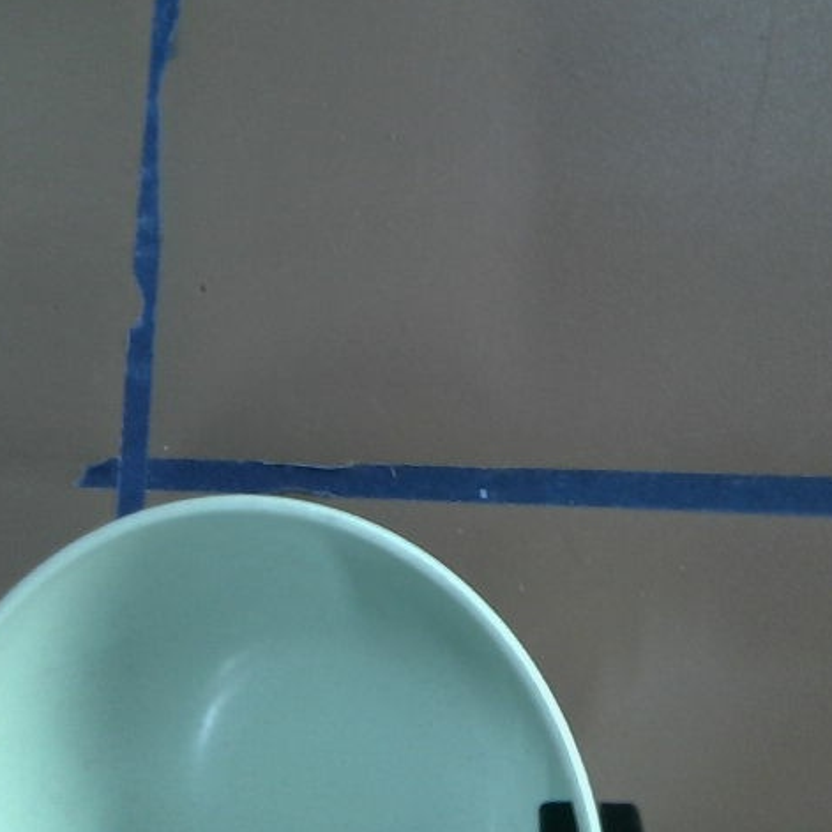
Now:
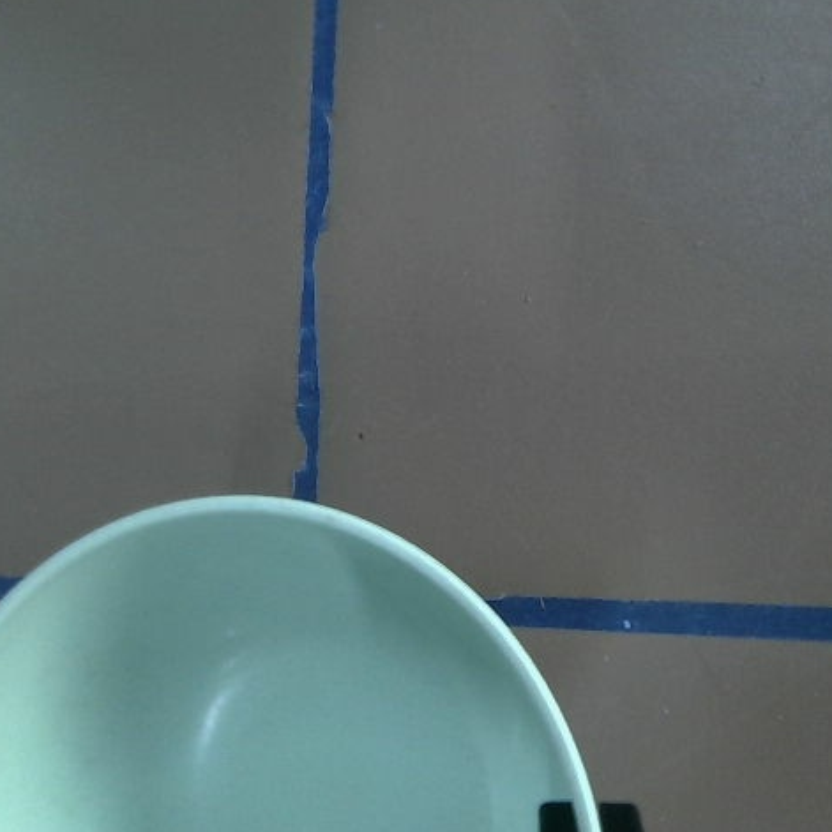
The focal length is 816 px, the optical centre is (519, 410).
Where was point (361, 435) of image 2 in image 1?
[203, 287]
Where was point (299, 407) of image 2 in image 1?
[137, 256]
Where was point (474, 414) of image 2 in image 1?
[328, 263]
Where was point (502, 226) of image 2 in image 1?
[367, 54]
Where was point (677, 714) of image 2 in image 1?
[533, 591]
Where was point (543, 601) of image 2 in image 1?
[394, 470]
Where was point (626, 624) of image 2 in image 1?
[482, 493]
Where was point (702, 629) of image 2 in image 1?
[563, 499]
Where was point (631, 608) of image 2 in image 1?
[488, 476]
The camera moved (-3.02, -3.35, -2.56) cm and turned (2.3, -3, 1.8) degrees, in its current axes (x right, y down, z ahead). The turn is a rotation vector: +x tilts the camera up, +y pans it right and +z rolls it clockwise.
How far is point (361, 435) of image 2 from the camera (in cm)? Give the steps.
Match in image 1: (203, 287)
Lens distortion: small
Corrected for the turn = (203, 287) rotated by (-2.3, 3, -1.8) degrees = (250, 331)
Disparity in x = 250 - 361 = -111 px
Pixels from centre = 250 - 519 = -269 px
Depth = (focal length * move right - pixels from centre * move ahead) / disparity = (816 * (-3.02) - (-269) * (-2.56)) / (-111) = (-2464.32 - 688.64) / (-111) = -3152.96 / (-111) = 28.4 cm
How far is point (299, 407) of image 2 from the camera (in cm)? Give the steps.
Match in image 1: (137, 256)
Lens distortion: small
Corrected for the turn = (137, 256) rotated by (-2.3, 3, -1.8) degrees = (186, 304)
Disparity in x = 186 - 299 = -113 px
Pixels from centre = 186 - 519 = -333 px
Depth = (focal length * move right - pixels from centre * move ahead) / disparity = (816 * (-3.02) - (-333) * (-2.56)) / (-113) = (-2464.32 - 852.48) / (-113) = -3316.8 / (-113) = 29.4 cm
